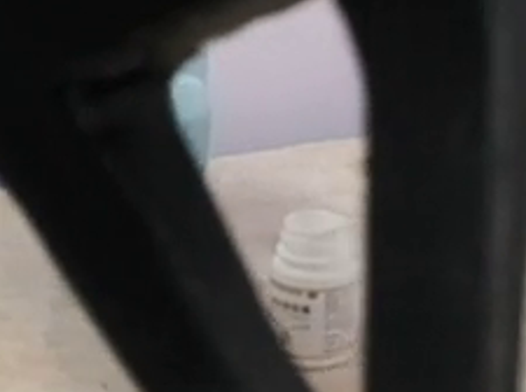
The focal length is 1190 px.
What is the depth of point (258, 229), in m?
0.620
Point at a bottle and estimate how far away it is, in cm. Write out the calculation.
Location: (314, 290)
Edges: (313, 208), (313, 367)
Apparent span = 367 − 208 = 159 px
Actual span ≈ 6.2 cm
Distance from the camera = focal length × actual span / apparent span = 1190 × 6.2 / 159 = 46.4 cm
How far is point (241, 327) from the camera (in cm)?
11.0
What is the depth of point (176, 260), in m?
0.109
